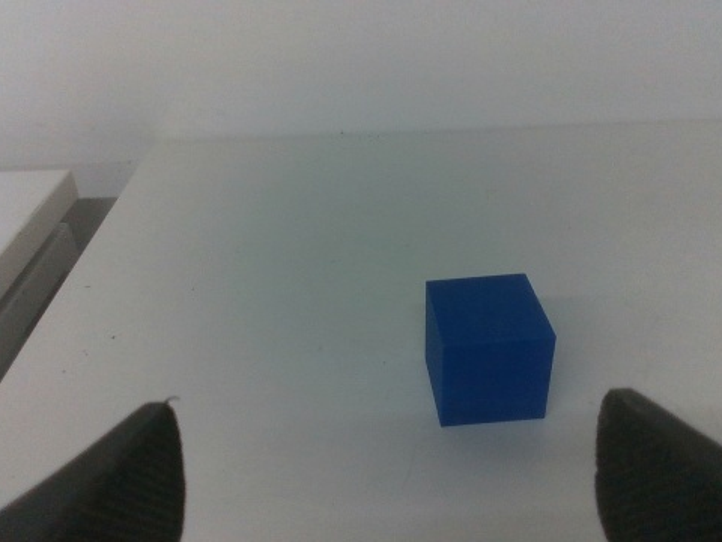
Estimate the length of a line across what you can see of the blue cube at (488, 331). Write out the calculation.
Actual size ≈ 6.8 cm
Endpoints: (484, 276), (496, 421)
Size in pixels = sqrt((496 - 484)^2 + (421 - 276)^2) = 145 px
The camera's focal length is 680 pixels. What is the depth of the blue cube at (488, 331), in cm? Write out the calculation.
Depth = focal length * actual size / size in pixels = 680 * 6.8 / 145 = 31.9 cm
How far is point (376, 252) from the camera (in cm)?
45.1
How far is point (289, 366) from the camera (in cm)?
36.1
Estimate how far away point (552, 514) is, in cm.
28.0
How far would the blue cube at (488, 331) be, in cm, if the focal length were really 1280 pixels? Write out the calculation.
Depth = focal length * actual size / size in pixels = 1280 * 6.8 / 145 = 60.0 cm
